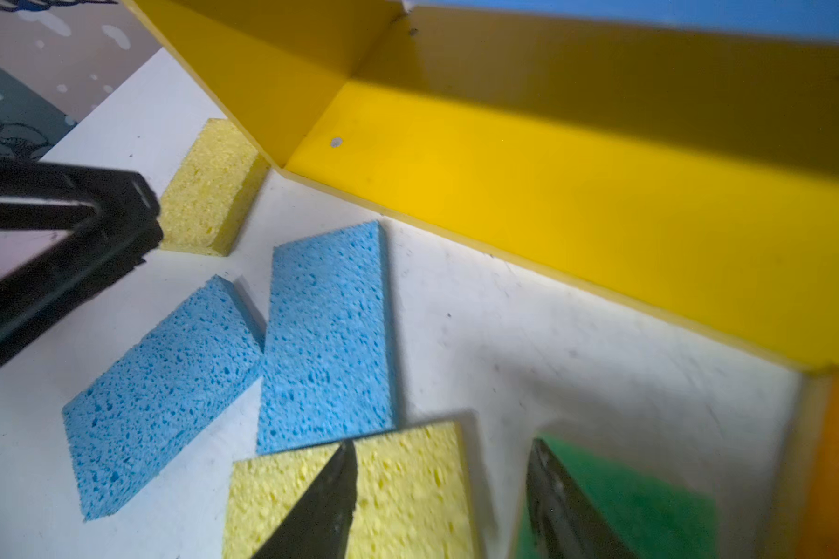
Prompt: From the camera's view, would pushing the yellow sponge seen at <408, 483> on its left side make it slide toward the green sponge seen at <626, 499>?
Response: yes

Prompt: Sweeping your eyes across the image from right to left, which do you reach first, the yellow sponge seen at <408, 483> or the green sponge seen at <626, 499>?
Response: the green sponge

